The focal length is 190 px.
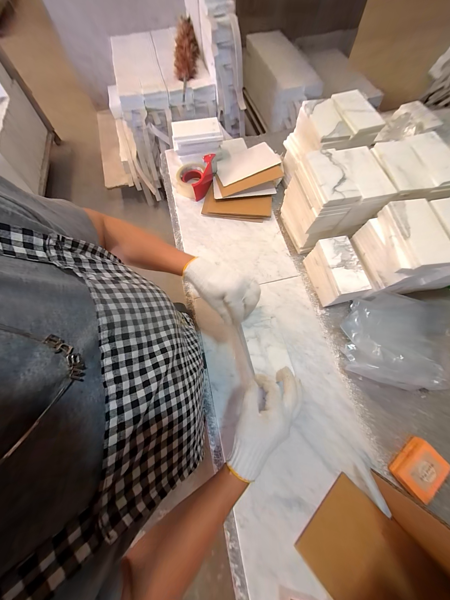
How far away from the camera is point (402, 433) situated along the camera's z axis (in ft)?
1.406

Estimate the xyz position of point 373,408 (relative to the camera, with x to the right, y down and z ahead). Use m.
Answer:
(0.345, 0.253, 0.445)

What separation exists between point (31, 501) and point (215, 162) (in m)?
0.865

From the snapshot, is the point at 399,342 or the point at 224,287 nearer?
the point at 224,287

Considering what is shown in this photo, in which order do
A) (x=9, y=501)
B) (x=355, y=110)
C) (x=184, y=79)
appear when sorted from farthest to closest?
(x=184, y=79), (x=355, y=110), (x=9, y=501)

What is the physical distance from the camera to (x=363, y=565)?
1.068 ft

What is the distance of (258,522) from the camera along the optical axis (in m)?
0.370

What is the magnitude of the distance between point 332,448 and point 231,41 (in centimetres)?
193.0

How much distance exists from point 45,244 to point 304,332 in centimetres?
50.5

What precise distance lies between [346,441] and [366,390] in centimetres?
12.4

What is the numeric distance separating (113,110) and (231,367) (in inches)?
93.34

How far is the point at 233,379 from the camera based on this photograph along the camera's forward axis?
453 millimetres

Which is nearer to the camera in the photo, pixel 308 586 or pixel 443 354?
pixel 308 586

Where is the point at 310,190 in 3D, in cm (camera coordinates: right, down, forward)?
(19.7, -25.1, 43.8)

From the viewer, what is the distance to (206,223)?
1.978ft

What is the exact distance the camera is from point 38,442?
12.0 centimetres

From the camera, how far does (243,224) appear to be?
609 millimetres

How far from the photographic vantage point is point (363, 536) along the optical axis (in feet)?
1.139

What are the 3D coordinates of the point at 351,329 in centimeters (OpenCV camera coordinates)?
(31.8, 7.4, 47.9)

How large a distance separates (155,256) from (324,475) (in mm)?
553

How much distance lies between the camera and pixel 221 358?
473mm

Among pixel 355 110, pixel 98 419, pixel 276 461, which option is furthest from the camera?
pixel 355 110

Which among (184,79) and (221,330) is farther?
(184,79)
